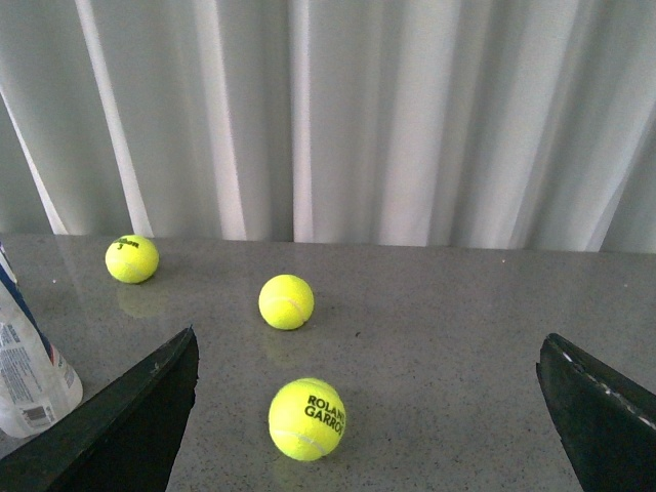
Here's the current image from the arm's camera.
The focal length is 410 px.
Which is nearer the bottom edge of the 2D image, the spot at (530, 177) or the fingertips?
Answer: the fingertips
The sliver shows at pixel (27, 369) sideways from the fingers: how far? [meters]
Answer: 0.257m left
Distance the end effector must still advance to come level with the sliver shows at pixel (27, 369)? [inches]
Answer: around 6.4in
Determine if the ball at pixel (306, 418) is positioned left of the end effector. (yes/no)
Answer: yes
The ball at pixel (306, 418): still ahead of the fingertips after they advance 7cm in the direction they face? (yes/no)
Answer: yes
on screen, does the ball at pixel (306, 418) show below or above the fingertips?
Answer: below
